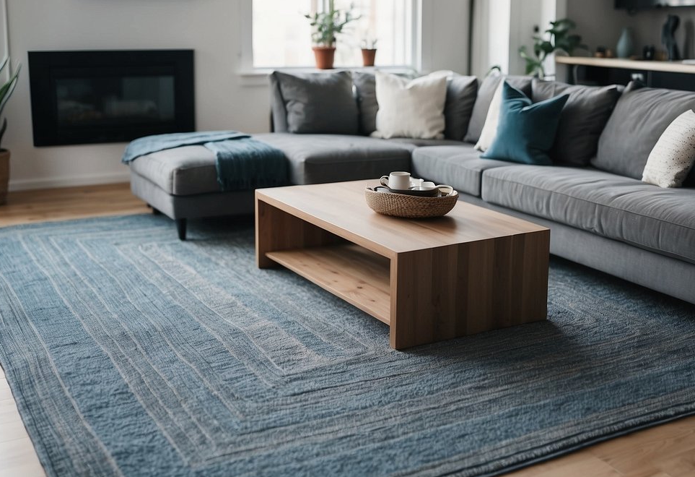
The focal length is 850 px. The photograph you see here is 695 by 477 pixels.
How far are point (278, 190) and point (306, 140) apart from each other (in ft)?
3.66

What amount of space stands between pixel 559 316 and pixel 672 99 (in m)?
1.35

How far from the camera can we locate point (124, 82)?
580 centimetres

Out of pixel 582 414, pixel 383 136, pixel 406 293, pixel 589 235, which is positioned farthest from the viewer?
pixel 383 136

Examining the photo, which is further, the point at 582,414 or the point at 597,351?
the point at 597,351

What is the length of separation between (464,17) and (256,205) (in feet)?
12.6

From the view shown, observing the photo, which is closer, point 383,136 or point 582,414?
point 582,414

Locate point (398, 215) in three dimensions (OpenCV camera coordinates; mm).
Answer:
(196, -87, 3264)

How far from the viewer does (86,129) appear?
577cm

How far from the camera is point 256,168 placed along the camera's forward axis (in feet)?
14.7

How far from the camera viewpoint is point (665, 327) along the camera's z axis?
10.1ft

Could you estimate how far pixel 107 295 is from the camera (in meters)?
3.48

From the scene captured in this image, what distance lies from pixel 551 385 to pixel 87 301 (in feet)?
6.06

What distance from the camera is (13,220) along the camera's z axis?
4819 mm

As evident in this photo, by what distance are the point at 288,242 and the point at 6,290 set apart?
119cm

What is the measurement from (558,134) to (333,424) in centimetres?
247

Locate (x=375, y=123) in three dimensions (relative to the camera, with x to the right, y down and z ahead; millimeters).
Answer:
(176, -718, 5302)

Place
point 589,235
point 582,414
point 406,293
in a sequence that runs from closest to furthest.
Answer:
point 582,414, point 406,293, point 589,235

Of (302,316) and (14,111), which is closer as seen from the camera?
(302,316)

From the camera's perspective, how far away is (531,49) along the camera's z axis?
271 inches

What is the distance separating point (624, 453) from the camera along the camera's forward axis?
2.21 m

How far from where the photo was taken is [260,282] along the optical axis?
144 inches

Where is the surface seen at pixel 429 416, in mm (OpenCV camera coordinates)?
(229, 495, 2382)
